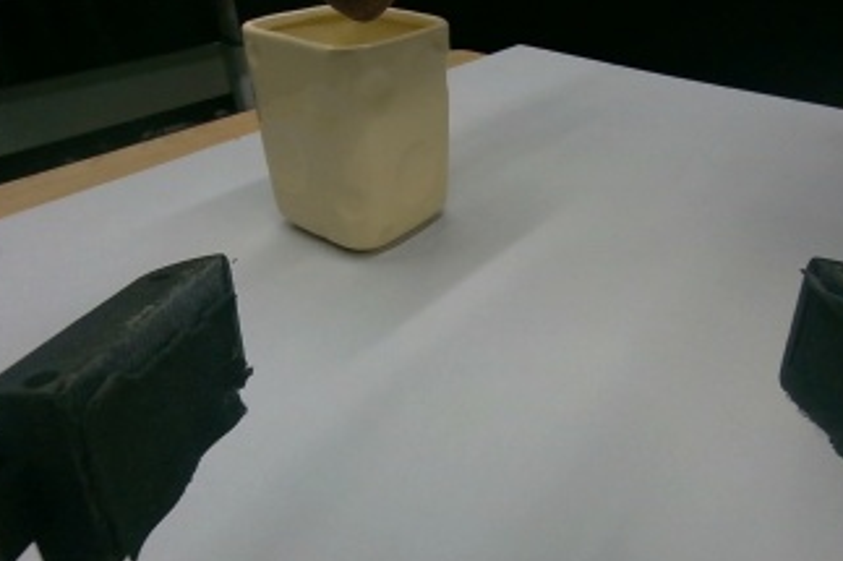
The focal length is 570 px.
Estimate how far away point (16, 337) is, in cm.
25.0
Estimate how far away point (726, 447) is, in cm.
21.6
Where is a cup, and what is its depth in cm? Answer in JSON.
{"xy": [351, 92], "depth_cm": 25.4}
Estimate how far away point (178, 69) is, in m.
1.649
